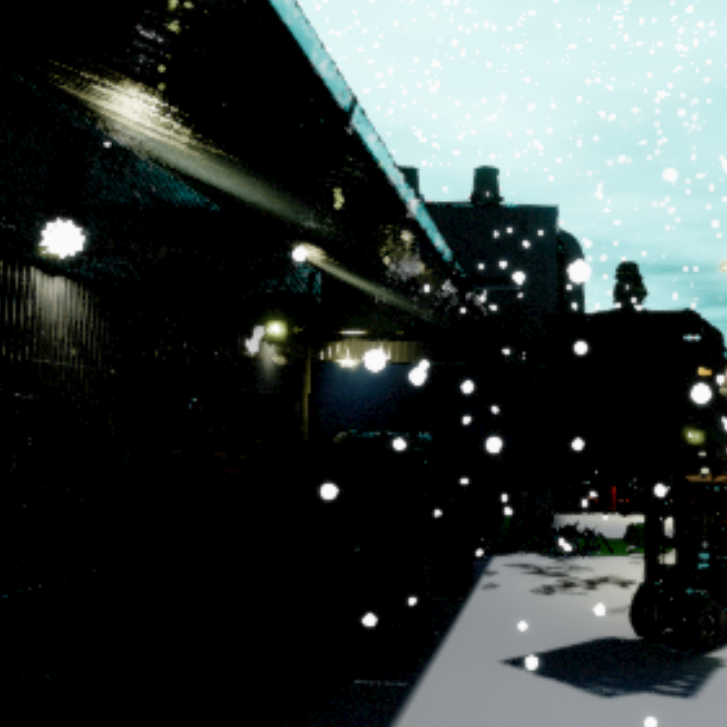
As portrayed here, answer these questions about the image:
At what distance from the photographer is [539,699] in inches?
356

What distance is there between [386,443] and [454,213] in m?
14.3

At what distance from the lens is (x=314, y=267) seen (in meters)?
24.7

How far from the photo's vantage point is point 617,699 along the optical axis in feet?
29.4

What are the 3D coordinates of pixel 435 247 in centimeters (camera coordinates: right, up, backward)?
(102, 155, -1102)

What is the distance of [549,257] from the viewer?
2502cm

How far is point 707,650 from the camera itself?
35.2ft

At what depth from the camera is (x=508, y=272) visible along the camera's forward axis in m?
25.5

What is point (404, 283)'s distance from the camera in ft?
55.6

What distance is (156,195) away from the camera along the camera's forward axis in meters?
17.0

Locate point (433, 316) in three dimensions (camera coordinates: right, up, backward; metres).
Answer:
(2.02, 1.27, -22.56)

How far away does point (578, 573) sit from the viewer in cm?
1744

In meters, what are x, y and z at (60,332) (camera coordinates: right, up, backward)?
(-4.52, 0.49, -14.15)
